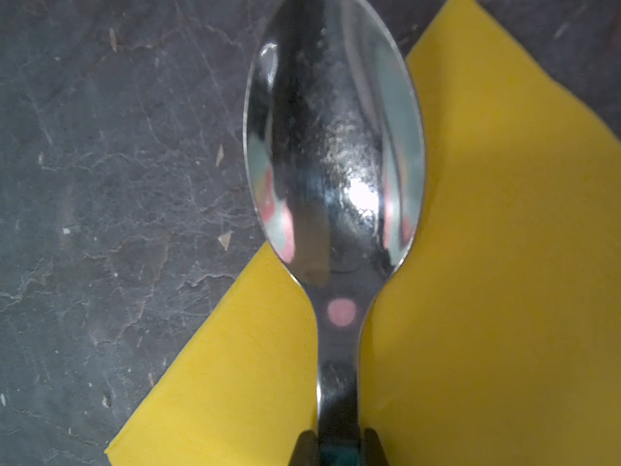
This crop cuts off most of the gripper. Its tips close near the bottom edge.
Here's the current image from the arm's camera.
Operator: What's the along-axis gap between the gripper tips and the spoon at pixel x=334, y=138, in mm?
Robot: approximately 17 mm
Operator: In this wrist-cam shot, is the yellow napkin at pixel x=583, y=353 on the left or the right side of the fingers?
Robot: right
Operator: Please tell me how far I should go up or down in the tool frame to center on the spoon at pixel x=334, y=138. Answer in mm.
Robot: up: 80 mm
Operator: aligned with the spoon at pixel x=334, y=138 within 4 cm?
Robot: nope
